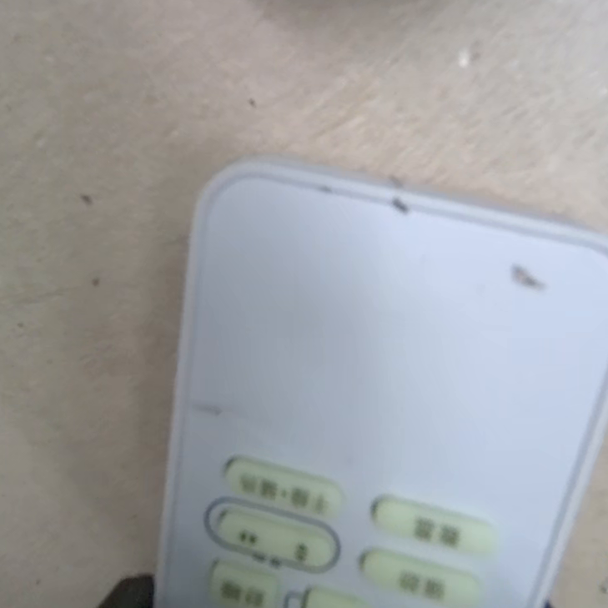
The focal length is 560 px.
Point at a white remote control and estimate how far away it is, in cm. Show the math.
Pixel: (404, 359)
Edge pixels: (166, 479), (572, 521)
Size in pixels = √((572 − 166)² + (521 − 479)²) = 408 px
Actual size ≈ 5.7 cm
Distance = focal length × actual size / size in pixels = 560 × 5.7 / 408 = 7.8 cm
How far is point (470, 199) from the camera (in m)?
0.079
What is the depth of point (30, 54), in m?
0.084
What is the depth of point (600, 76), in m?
0.073
